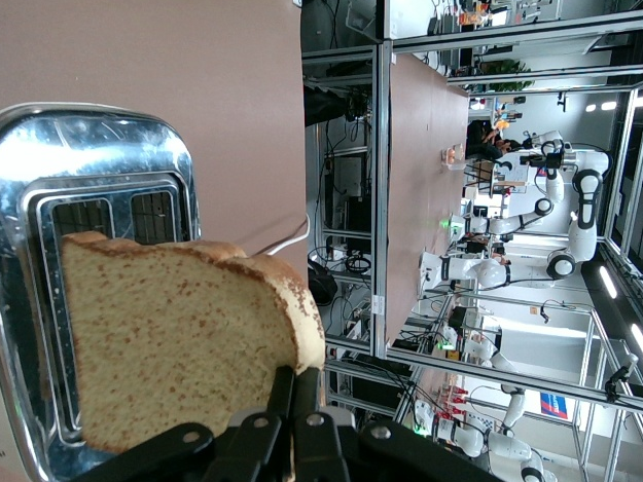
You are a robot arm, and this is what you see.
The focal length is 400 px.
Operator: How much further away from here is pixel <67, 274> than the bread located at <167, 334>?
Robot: Approx. 40 mm
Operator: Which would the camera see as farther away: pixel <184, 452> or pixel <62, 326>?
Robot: Pixel <62, 326>
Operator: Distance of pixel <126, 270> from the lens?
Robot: Approx. 183 mm
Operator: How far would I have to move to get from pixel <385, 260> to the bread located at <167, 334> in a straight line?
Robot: Approx. 1379 mm
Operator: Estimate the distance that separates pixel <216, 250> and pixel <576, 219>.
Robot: Approx. 1917 mm
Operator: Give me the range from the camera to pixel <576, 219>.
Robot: Approx. 1700 mm
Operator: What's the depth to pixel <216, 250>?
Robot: Approx. 165 mm
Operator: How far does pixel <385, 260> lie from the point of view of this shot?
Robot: Approx. 1516 mm
